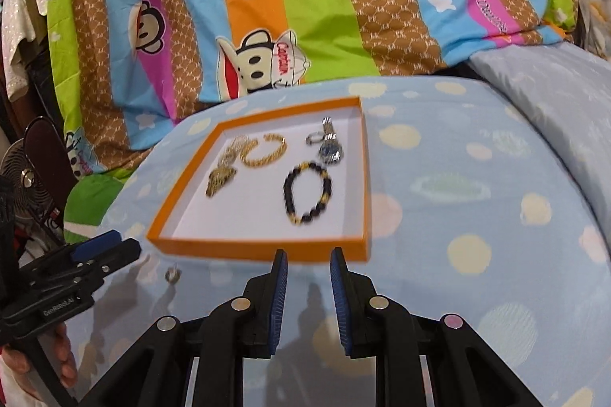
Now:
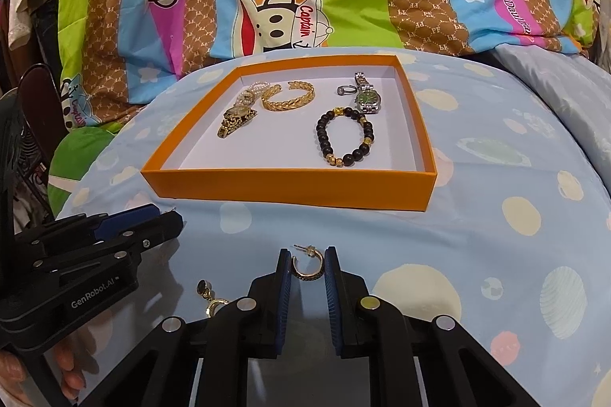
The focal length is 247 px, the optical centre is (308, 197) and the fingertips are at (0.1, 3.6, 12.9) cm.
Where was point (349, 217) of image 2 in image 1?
[304, 274]
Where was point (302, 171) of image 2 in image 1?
[264, 242]
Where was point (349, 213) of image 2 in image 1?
[305, 270]
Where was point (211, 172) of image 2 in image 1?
[195, 243]
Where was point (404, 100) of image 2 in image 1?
[362, 148]
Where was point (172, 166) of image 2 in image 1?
[168, 233]
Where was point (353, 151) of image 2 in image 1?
[310, 210]
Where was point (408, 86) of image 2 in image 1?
[365, 132]
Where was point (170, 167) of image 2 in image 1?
[166, 234]
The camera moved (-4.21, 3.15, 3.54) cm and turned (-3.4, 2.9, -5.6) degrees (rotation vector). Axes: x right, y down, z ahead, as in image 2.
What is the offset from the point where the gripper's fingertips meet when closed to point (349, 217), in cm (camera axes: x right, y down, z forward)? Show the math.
Same point in image 1: (304, 274)
Lens distortion: small
With the camera's turn undone = (304, 274) rotated by (3.4, -2.9, 5.6) degrees = (285, 257)
Shift in x = 285 - 349 = -64 px
Pixels from centre = 285 - 308 = -23 px
Depth = (focal length * move right - pixels from centre * move ahead) / shift = (247 * (-4.21) - (-23) * 3.54) / (-64) = (-1039.87 - (-81.42)) / (-64) = -958.45 / (-64) = 15.0 cm
Right of the camera = (x - centre x) * depth / focal length = (349 - 308) * 15.0 / 247 = 2.5 cm
Down from the camera = (y - centre y) * depth / focal length = (217 - 197) * 15.0 / 247 = 1.2 cm
From the fingertips = (right, down, depth) - fingertips = (2.5, 1.2, 15.0) - (0.1, 3.6, 12.9) = (2.4, -2.4, 2.1) cm
Between the fingers? no
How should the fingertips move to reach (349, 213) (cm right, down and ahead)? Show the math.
Same point in image 1: (305, 270)
Lens distortion: small
With the camera's turn undone = (305, 270) rotated by (3.4, -2.9, 5.6) degrees = (286, 253)
Shift in x = 286 - 349 = -63 px
Pixels from centre = 286 - 308 = -22 px
Depth = (focal length * move right - pixels from centre * move ahead) / shift = (247 * (-4.21) - (-22) * 3.54) / (-63) = (-1039.87 - (-77.88)) / (-63) = -961.99 / (-63) = 15.3 cm
Right of the camera = (x - centre x) * depth / focal length = (349 - 308) * 15.3 / 247 = 2.5 cm
Down from the camera = (y - centre y) * depth / focal length = (213 - 197) * 15.3 / 247 = 1.0 cm
From the fingertips = (right, down, depth) - fingertips = (2.5, 1.0, 15.3) - (0.1, 3.6, 12.9) = (2.4, -2.6, 2.4) cm
Between the fingers? no
